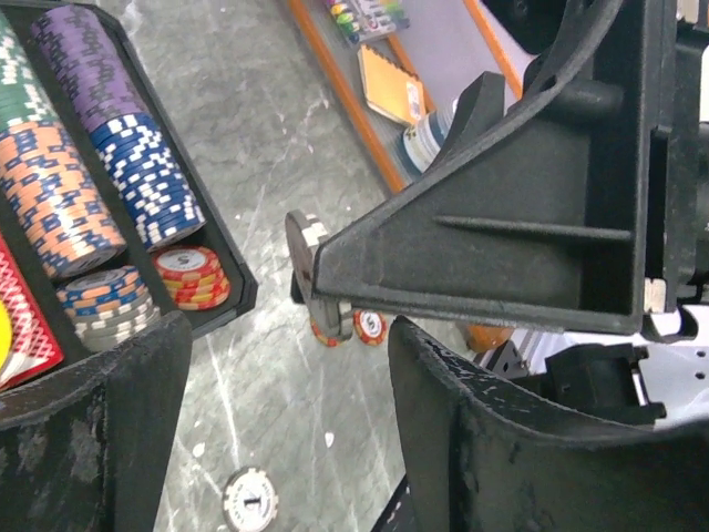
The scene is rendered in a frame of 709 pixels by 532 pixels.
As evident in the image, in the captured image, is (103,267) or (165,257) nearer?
(103,267)

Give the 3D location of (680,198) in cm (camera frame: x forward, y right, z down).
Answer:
(13.6, 8.7, -1.8)

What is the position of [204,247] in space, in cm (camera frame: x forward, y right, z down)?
(28.0, -9.0, -1.1)

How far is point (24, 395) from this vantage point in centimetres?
7.9

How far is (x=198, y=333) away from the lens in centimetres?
25.1

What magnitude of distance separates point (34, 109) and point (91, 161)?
36mm

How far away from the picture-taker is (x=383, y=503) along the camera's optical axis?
0.370 meters

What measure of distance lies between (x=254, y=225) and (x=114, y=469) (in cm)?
29.8

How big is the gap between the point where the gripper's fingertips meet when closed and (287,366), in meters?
0.212

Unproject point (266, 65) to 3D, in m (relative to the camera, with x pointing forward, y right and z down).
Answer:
(0.456, -0.086, -0.193)

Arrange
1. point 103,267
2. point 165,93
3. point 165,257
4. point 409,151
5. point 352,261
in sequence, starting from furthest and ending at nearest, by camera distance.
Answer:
point 409,151 → point 165,93 → point 165,257 → point 103,267 → point 352,261

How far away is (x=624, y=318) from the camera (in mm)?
121

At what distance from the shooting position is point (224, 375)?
1.016 ft

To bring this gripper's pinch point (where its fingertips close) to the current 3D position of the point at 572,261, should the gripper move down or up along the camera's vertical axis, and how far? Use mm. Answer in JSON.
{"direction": "up", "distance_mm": 20}

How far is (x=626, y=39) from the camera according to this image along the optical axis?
13.4 cm

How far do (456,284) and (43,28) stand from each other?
257 mm

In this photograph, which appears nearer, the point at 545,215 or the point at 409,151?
the point at 545,215

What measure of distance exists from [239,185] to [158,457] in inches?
11.48

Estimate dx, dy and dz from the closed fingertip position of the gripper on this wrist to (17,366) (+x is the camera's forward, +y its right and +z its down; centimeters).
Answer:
(2.8, -11.3, 2.1)

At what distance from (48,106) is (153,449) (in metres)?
0.190

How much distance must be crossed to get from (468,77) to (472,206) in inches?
22.82

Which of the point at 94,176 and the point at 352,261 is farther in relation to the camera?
the point at 94,176

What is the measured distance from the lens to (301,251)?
0.444 ft

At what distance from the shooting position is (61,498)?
0.067 meters

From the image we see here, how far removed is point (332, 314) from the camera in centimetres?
13.1

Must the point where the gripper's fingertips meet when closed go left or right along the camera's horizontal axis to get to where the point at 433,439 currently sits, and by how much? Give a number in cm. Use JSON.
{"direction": "right", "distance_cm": 3.7}

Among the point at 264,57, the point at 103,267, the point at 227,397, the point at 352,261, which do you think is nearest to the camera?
the point at 352,261
